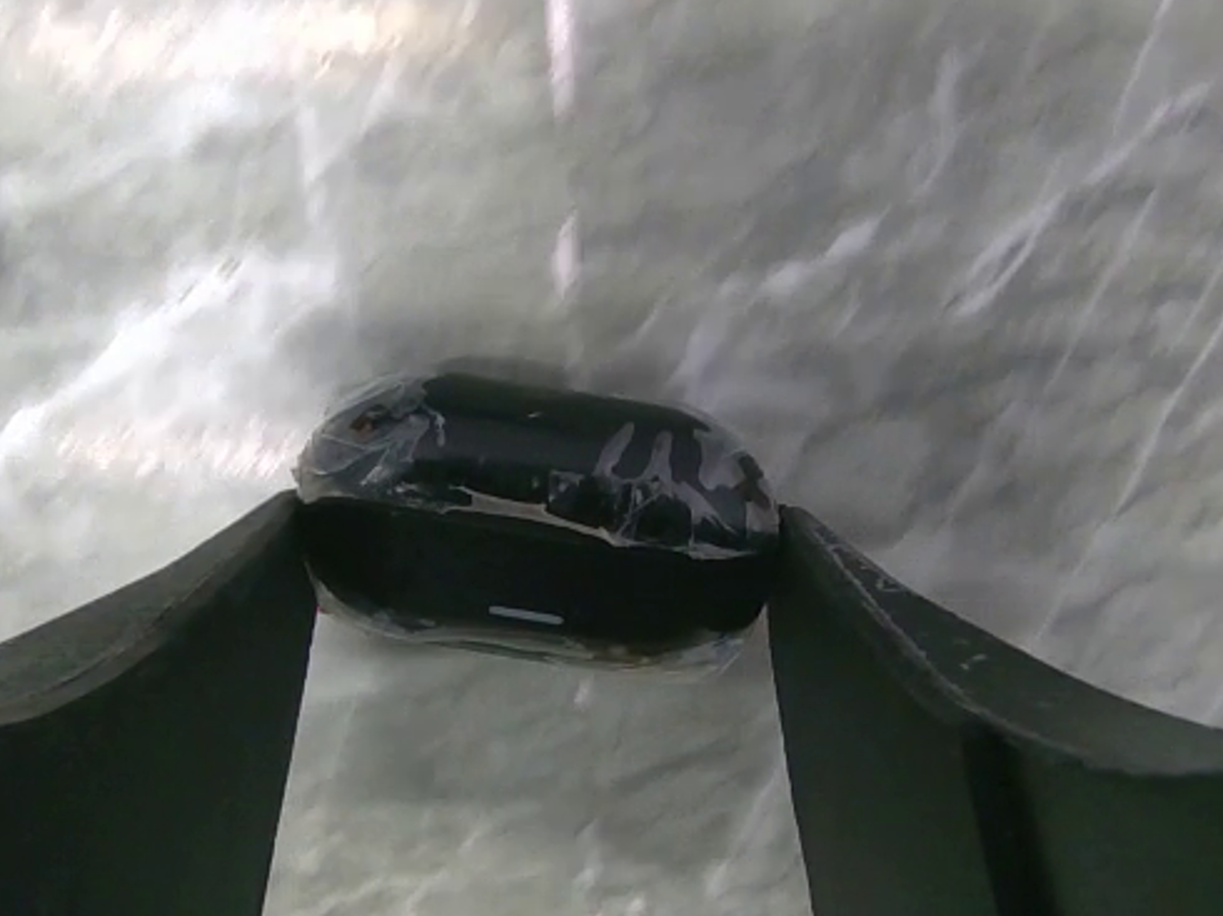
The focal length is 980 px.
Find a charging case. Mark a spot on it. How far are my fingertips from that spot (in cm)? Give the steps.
Where the fingertips would meet: at (551, 522), depth ~ 14.9 cm
Charging case: at (532, 475), depth ~ 12.3 cm
Ahead = object depth - fingertip depth = 12.3 - 14.9 = -2.6 cm
Right of the fingertips ~ -0.1 cm
Down from the fingertips ~ -0.9 cm
Total distance = sqrt(ahead**2 + right**2 + down**2) = sqrt((-2.6)**2 + (-0.1)**2 + (-0.9)**2) = 2.8 cm
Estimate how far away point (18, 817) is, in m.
0.068
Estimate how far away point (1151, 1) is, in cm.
13.1
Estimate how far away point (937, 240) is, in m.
0.141
